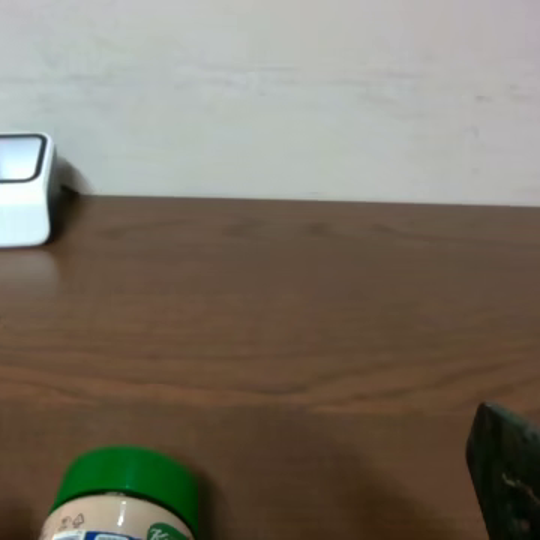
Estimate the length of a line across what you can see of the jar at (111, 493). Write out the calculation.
Actual size ≈ 5.9 cm
Endpoints: (59, 493), (197, 493)
Size in the image = 197 - 59 = 138 px
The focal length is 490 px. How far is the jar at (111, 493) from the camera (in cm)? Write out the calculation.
Depth = focal length * actual size / size in the image = 490 * 5.9 / 138 = 20.9 cm
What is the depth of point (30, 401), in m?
0.325
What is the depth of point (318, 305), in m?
0.423
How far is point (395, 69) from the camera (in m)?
0.533
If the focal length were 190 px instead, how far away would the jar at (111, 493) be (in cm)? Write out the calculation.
Depth = focal length * actual size / size in the image = 190 * 5.9 / 138 = 8.1 cm
